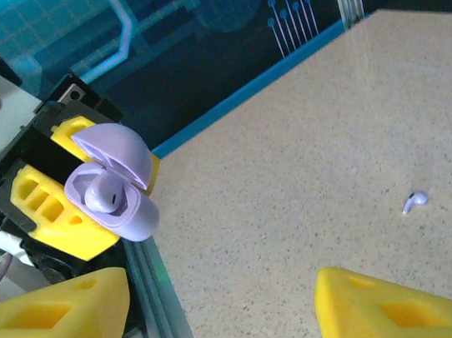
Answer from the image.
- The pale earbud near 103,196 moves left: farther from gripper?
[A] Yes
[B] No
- [A] Yes
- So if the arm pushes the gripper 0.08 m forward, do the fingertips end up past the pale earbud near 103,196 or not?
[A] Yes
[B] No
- [A] Yes
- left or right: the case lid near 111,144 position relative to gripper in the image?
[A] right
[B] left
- [B] left
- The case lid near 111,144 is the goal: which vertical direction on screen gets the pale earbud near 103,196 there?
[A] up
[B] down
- [A] up
